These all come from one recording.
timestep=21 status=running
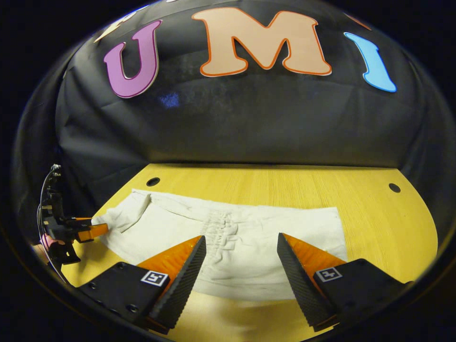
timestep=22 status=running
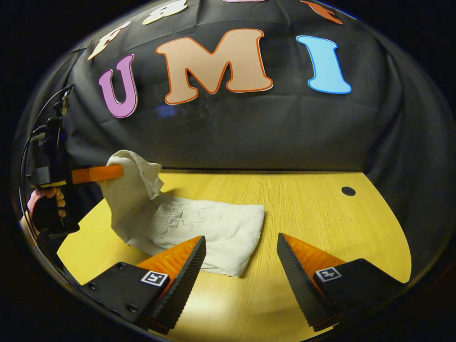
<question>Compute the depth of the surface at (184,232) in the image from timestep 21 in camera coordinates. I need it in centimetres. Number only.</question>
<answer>29.0</answer>
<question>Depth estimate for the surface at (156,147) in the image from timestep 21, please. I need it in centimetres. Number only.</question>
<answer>51.5</answer>
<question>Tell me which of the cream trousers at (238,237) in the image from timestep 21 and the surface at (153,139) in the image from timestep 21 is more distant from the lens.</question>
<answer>surface at (153,139) in the image from timestep 21</answer>
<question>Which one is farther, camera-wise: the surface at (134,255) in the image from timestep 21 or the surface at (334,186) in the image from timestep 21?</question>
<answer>surface at (334,186) in the image from timestep 21</answer>
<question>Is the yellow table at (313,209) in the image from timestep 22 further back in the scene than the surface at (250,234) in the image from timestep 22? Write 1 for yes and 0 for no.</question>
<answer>1</answer>
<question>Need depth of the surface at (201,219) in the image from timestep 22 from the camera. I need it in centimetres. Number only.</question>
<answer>38.3</answer>
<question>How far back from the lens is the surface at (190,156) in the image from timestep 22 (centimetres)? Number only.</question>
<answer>60.2</answer>
